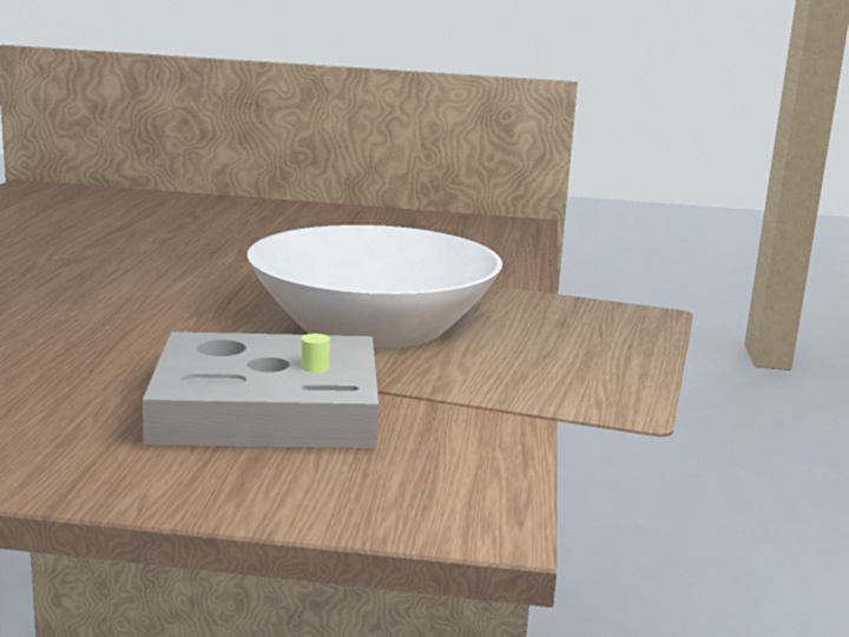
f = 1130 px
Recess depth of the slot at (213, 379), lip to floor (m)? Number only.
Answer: 0.003
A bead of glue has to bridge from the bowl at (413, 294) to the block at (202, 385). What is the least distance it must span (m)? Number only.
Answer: 0.030
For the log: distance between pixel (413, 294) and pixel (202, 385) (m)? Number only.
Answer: 0.218
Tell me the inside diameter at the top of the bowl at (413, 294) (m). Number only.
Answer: 0.234
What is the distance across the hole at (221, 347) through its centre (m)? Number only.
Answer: 0.039
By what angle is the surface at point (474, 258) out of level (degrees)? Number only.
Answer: 60
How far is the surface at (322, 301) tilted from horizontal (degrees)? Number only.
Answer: 59
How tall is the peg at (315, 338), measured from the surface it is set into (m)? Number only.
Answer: 0.024
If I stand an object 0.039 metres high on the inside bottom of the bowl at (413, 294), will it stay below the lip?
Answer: Yes.
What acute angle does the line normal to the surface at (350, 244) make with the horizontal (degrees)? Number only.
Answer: 33
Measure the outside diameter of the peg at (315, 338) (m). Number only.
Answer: 0.021
